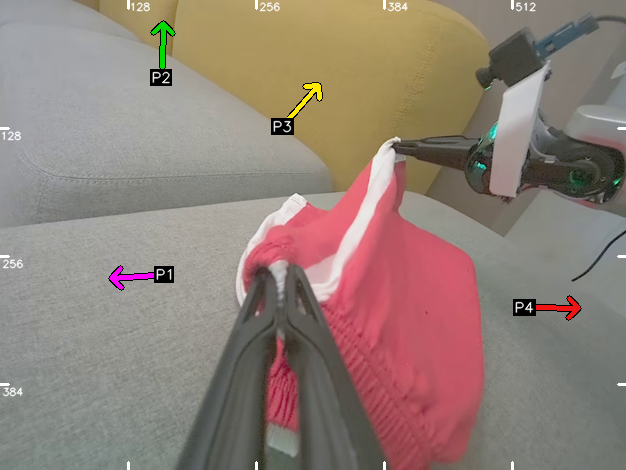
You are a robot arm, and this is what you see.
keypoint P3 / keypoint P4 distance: 63.7 centimeters.
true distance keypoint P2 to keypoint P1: 146.2 centimeters.
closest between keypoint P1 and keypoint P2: Keypoint P1.
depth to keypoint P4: 44.4 centimeters.
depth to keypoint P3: 75.1 centimeters.
